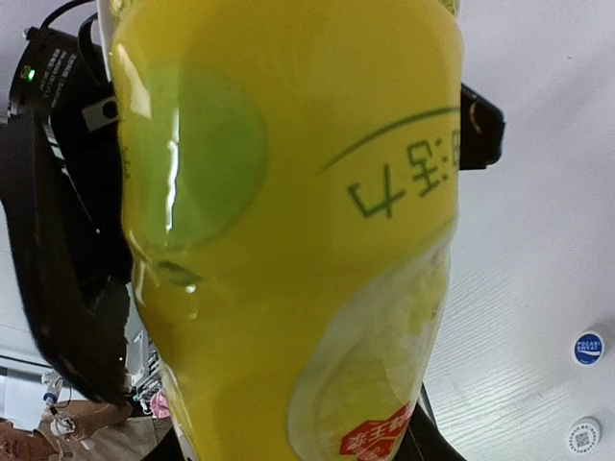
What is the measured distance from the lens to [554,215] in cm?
24.0

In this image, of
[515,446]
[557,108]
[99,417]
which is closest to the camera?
[515,446]

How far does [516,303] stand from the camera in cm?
25.2

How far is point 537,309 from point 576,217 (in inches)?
3.53

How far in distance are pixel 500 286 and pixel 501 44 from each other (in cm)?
29.3

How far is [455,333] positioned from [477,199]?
0.139 meters

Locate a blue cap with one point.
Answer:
[589,348]

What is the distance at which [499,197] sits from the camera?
0.290 meters

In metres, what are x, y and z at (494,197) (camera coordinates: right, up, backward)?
(0.195, 0.034, -0.294)

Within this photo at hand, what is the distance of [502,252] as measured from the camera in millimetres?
276

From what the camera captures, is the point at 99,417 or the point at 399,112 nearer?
the point at 399,112

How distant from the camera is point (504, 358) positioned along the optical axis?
24.5cm

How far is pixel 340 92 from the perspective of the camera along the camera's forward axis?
0.166 feet

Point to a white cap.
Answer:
(583, 435)

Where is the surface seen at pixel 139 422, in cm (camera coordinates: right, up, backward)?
(-48.5, -57.5, -80.1)

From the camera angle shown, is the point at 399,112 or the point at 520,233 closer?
the point at 399,112

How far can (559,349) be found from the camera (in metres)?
0.208

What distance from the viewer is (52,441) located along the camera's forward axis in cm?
61.1
